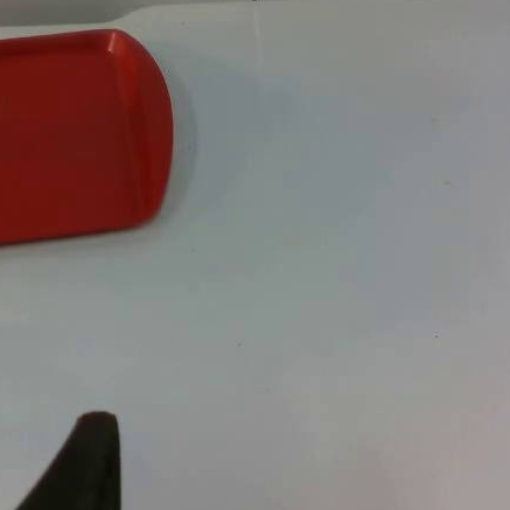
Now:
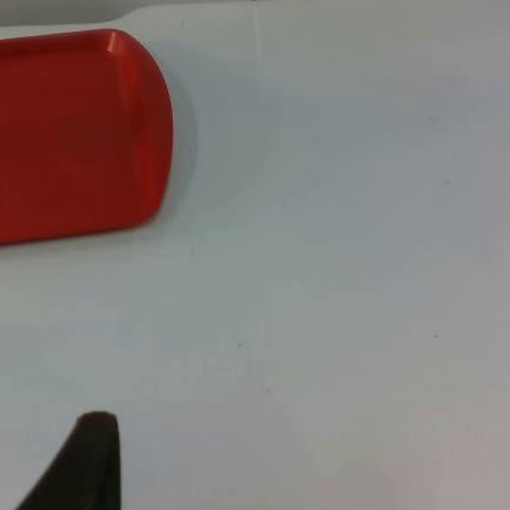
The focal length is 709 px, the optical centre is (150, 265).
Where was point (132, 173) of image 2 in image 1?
[132, 173]
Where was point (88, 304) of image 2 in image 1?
[87, 304]
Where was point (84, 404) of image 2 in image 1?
[83, 404]
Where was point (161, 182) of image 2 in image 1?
[161, 182]
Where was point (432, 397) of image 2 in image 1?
[431, 397]
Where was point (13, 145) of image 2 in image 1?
[13, 145]
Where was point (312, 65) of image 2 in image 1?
[312, 65]
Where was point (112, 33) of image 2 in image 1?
[112, 33]
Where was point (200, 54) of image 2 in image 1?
[200, 54]
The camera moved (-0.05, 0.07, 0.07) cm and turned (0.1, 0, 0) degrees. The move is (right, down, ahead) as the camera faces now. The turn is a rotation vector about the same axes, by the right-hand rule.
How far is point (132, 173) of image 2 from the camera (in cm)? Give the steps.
Same point in image 1: (132, 173)
Lens distortion: small
With the camera's turn undone = (132, 173) rotated by (-0.1, 0, 0) degrees = (132, 174)
Parallax in y = 174 - 173 = 1 px, too small to triangulate
Depth ≈ 56.5 cm
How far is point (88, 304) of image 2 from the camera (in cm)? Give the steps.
Same point in image 1: (87, 304)
Lens distortion: small
With the camera's turn undone = (87, 304) rotated by (-0.1, 0, 0) degrees = (87, 305)
Parallax in x = 87 - 88 = -1 px, too small to triangulate
Depth ≈ 48.7 cm
